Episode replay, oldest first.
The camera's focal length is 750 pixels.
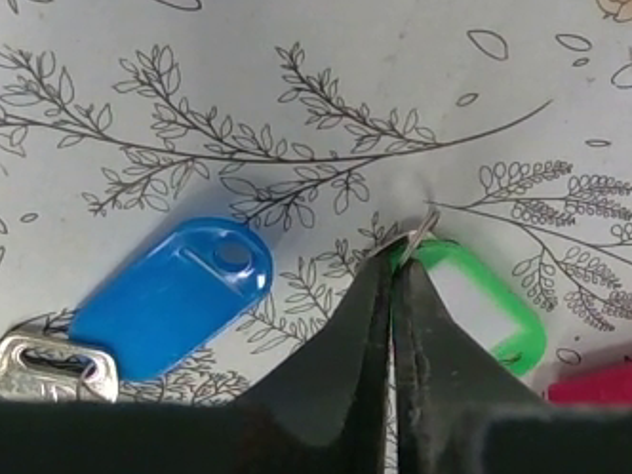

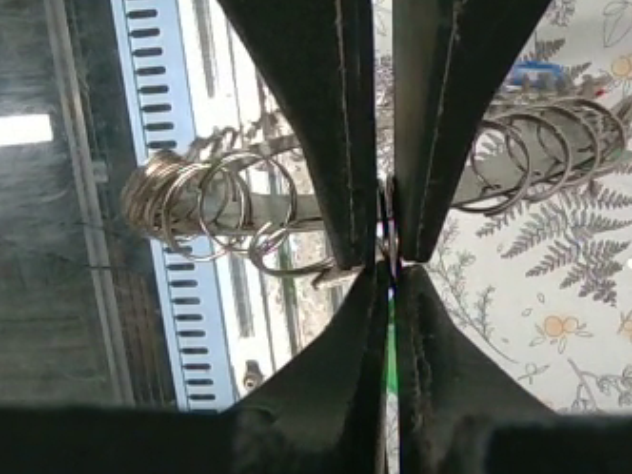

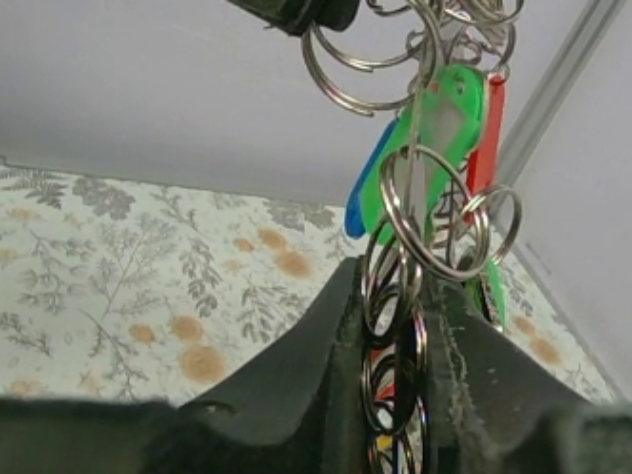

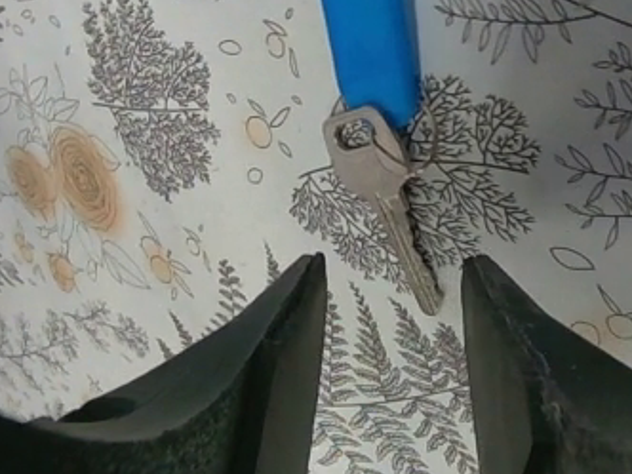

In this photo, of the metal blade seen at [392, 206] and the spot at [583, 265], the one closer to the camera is the spot at [583, 265].
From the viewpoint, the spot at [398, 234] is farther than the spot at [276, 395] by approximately 81 mm.
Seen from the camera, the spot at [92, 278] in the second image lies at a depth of 497 mm.
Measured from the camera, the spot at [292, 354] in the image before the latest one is 97 mm away.
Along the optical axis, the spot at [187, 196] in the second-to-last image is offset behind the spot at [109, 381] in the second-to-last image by 218 mm.
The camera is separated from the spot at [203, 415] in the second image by 36 mm.
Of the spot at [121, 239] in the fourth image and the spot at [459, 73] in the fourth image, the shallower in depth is the spot at [459, 73] in the fourth image.
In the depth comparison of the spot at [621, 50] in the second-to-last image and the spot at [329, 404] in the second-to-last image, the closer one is the spot at [329, 404] in the second-to-last image.
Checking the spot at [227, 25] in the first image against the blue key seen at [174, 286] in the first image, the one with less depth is the spot at [227, 25] in the first image.
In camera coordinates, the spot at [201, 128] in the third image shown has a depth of 860 mm.
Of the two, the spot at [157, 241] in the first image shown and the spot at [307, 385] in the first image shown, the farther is the spot at [157, 241] in the first image shown.
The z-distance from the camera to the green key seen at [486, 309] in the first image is 164 mm.
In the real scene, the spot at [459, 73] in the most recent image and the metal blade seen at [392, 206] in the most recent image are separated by 37 mm, point to point.
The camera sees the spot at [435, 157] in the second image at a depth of 111 mm.
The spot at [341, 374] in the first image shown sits 89 mm from the camera.
